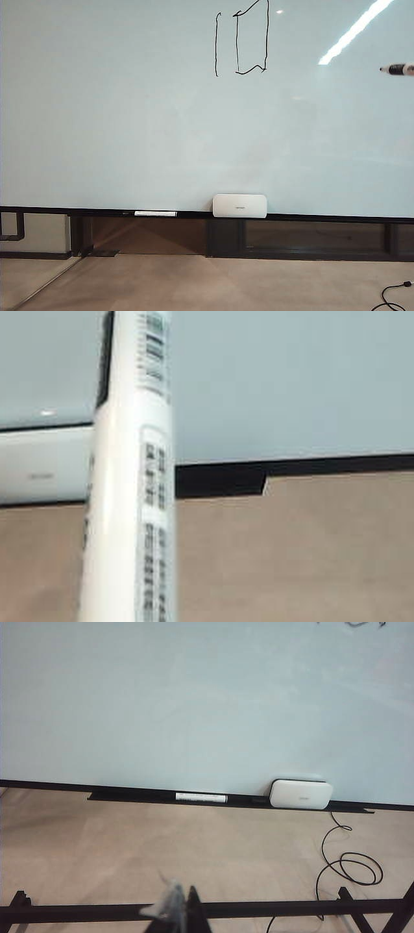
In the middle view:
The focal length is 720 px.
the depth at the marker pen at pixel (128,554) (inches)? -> 4.2
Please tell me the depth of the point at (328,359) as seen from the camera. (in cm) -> 51.3
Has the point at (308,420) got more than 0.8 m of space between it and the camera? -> No.
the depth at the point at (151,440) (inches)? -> 4.8
